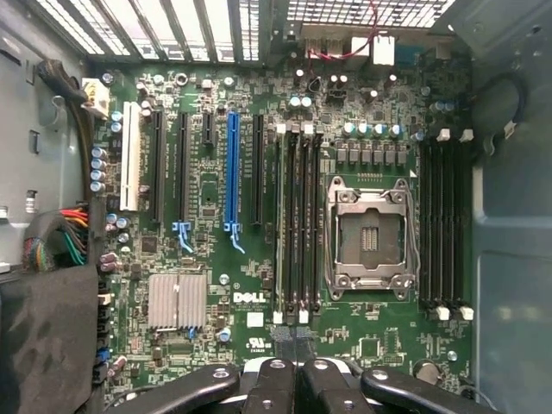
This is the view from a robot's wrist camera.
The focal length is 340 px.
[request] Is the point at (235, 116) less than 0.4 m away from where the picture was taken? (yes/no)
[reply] Yes.
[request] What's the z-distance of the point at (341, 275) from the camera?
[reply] Depth: 0.282 m.
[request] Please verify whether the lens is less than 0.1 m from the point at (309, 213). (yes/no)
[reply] No.
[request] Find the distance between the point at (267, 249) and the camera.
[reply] 0.285 m.
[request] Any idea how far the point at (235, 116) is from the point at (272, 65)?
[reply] ~0.058 m
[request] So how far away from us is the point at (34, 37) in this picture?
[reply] 0.216 m from the camera.
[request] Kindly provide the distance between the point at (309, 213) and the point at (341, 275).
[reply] approx 0.058 m
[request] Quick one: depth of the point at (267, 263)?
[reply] 0.285 m or so.
